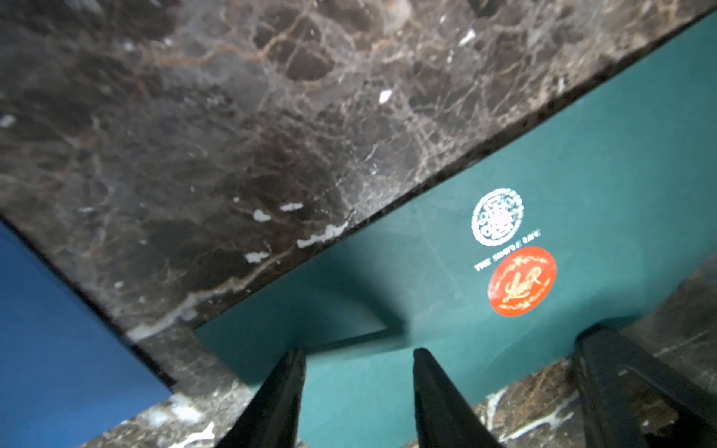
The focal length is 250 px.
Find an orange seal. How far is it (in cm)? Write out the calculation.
Pixel: (524, 277)
Endpoints: (495, 310), (548, 252)
Span in pixels = √((548 - 495)² + (310 - 252)²) = 79 px
Actual span ≈ 3.1 cm
Distance from the camera = focal length · actual span / span in pixels = 250 · 3.1 / 79 = 9.8 cm
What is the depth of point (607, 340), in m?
0.12
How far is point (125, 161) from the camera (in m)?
0.07
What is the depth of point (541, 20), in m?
0.08
